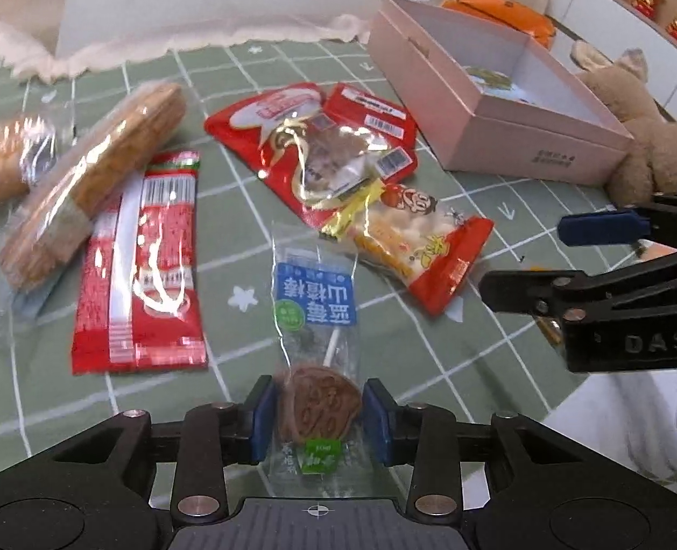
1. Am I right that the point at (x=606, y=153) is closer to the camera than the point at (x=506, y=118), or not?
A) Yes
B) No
B) No
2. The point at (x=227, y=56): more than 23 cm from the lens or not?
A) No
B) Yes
B) Yes
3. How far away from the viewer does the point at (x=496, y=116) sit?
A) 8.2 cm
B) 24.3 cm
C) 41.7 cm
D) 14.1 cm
B) 24.3 cm
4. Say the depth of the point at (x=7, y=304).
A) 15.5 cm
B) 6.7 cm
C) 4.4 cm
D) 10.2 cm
A) 15.5 cm
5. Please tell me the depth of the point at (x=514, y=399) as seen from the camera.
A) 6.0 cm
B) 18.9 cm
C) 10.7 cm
B) 18.9 cm
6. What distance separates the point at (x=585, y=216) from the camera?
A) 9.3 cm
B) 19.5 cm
B) 19.5 cm
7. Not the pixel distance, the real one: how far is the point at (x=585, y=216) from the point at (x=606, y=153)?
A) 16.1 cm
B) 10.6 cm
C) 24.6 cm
A) 16.1 cm
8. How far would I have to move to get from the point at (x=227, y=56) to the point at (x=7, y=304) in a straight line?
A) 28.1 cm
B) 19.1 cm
A) 28.1 cm
